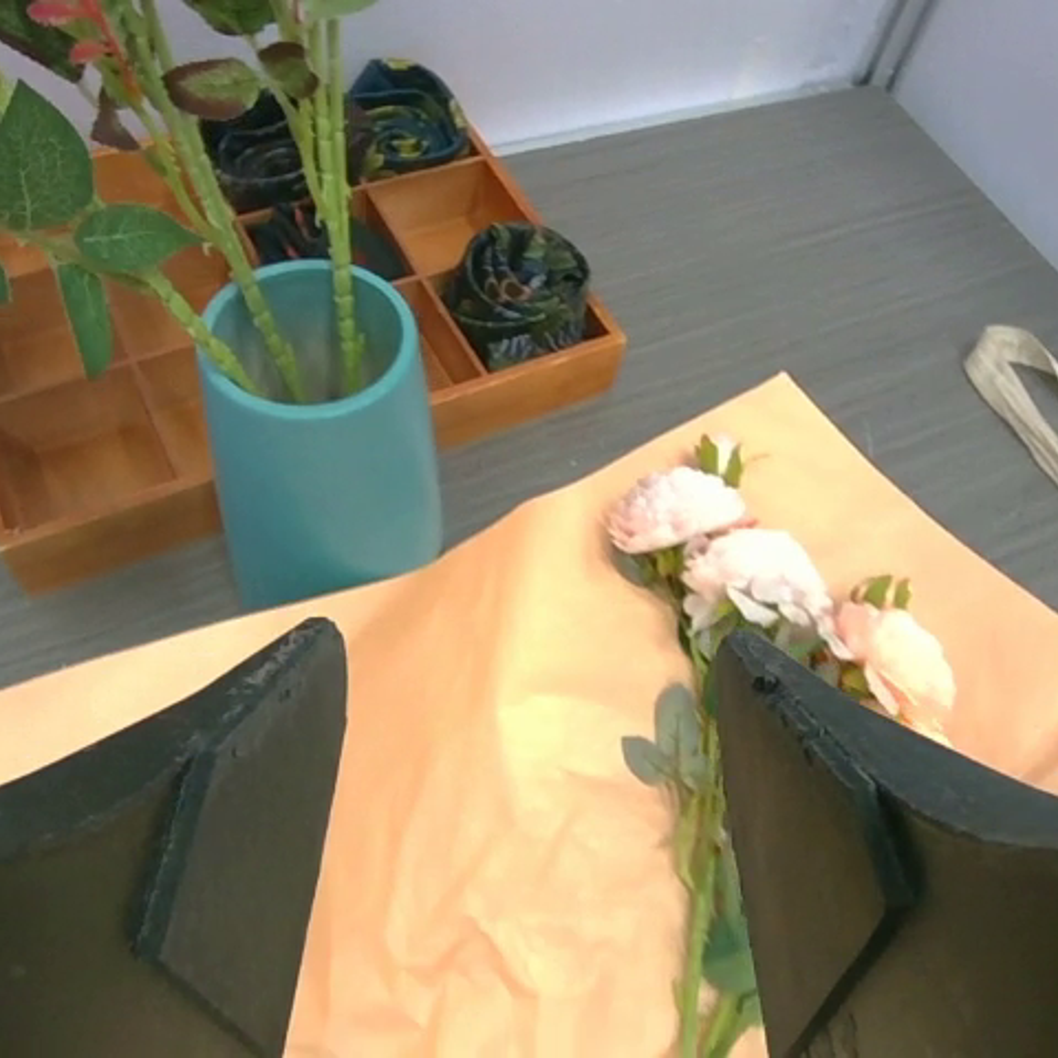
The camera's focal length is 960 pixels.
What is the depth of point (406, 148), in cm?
61.9
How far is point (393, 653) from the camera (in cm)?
39.2
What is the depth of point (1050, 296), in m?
0.690
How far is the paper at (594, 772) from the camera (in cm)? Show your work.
Actual size ≈ 22.7 cm
Opposite edges: (496, 524), (674, 973)
Apparent size = √((674 − 496)² + (973 − 524)²) = 483 px
Distance = focal length × actual size ÷ apparent size = 960 × 22.7 ÷ 483 = 45.1 cm
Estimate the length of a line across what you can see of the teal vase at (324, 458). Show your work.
Actual size ≈ 11.9 cm
Opposite edges: (293, 263), (345, 588)
Apparent size = √((345 − 293)² + (588 − 263)²) = 329 px
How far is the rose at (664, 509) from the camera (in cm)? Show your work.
Actual size ≈ 6.7 cm
Opposite edges: (609, 530), (729, 486)
Apparent size = √((729 − 609)² + (530 − 486)²) = 128 px
Distance = focal length × actual size ÷ apparent size = 960 × 6.7 ÷ 128 = 50.2 cm
